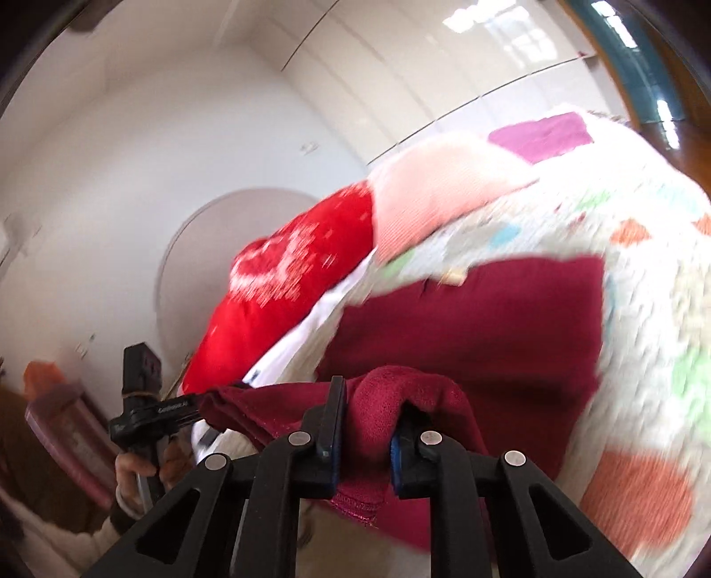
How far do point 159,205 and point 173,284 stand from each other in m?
0.527

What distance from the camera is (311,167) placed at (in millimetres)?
1938

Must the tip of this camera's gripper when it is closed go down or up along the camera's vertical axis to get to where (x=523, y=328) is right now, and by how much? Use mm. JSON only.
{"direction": "up", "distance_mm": 25}

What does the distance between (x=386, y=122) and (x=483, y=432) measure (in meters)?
2.327

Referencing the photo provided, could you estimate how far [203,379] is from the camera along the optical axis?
2.076 ft

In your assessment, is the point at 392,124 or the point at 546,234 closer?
the point at 546,234

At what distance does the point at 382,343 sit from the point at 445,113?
199.0cm

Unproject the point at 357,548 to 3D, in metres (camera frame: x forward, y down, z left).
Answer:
(0.159, 0.184, -0.001)

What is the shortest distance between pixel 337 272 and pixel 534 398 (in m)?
0.637

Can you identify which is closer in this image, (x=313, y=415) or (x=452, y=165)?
(x=313, y=415)

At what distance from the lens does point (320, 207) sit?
2.868ft

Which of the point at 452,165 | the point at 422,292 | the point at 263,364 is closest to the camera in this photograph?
the point at 422,292

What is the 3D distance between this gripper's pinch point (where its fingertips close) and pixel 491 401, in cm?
13.1

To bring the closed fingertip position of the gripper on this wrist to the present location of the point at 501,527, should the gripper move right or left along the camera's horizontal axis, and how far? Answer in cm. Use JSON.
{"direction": "right", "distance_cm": 3.8}

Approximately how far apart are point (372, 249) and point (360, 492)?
0.754 meters

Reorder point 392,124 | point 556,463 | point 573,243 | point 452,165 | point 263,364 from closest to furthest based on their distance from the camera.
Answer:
point 556,463
point 573,243
point 452,165
point 263,364
point 392,124

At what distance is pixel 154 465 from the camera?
0.681 feet

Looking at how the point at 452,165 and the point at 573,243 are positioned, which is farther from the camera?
the point at 452,165

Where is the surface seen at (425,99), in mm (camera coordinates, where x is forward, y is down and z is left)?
(1496, -1574, -502)

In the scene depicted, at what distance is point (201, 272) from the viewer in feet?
4.742

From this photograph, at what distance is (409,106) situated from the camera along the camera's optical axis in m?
1.604

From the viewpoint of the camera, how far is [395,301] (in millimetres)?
429

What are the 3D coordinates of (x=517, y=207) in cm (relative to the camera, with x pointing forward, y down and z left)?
(40.4, -19.5, -29.2)

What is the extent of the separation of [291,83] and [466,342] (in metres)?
2.760

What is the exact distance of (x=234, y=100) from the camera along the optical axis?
4.972 ft

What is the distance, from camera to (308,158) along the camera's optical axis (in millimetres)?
1927

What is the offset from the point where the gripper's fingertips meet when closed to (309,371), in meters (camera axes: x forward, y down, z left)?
(0.343, 0.062, 0.083)
